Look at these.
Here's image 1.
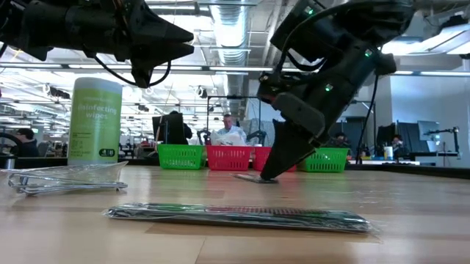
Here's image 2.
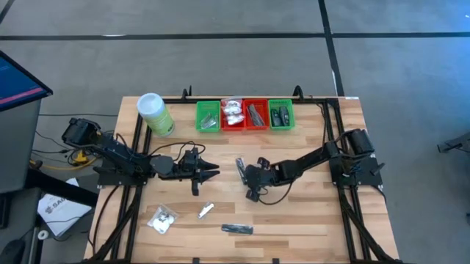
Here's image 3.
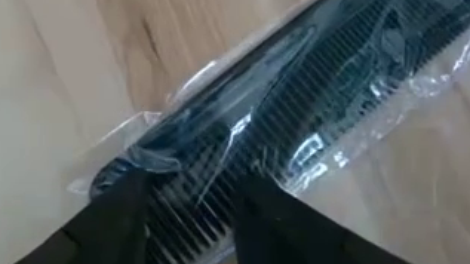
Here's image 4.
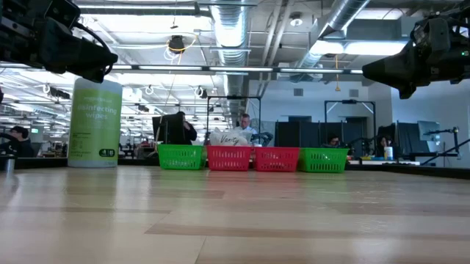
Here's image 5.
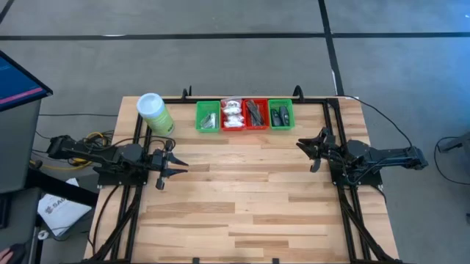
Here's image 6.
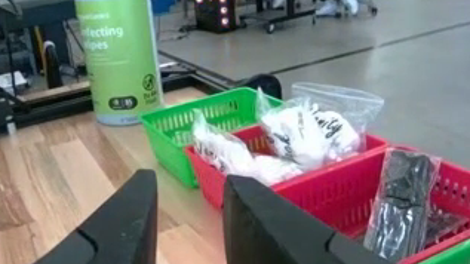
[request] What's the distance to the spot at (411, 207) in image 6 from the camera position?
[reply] Approx. 39.0 cm.
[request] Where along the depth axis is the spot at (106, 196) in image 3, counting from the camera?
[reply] Approx. 8.8 cm.
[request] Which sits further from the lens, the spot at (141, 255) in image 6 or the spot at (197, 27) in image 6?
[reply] The spot at (197, 27) in image 6.
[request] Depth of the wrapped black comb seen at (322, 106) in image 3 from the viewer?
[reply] Approx. 11.2 cm.
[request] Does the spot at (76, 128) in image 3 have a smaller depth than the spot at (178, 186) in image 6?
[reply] Yes.
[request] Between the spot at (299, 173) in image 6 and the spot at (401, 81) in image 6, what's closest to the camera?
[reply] The spot at (299, 173) in image 6.
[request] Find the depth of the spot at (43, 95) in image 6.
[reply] Approx. 78.6 cm.
